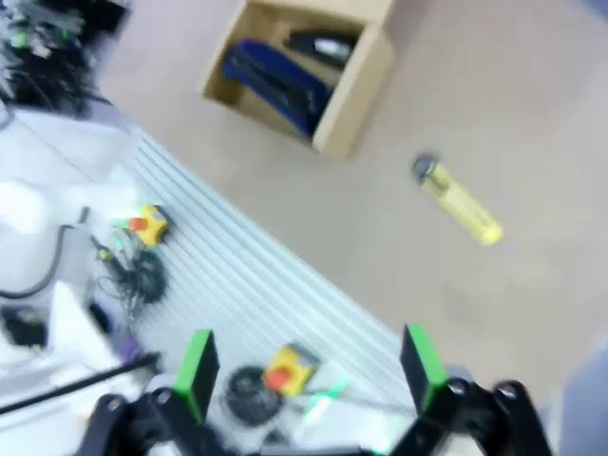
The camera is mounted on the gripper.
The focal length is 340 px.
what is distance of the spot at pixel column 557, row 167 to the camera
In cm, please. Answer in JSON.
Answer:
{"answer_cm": 35.7}
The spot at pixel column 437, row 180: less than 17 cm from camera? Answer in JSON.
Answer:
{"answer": false}
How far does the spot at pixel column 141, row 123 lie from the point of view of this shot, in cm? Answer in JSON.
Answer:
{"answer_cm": 69.5}
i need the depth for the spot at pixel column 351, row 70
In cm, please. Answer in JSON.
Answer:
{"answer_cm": 38.5}
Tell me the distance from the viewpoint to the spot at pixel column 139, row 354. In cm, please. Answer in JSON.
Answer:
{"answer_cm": 97.9}
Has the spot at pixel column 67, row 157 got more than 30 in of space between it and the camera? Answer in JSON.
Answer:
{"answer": true}
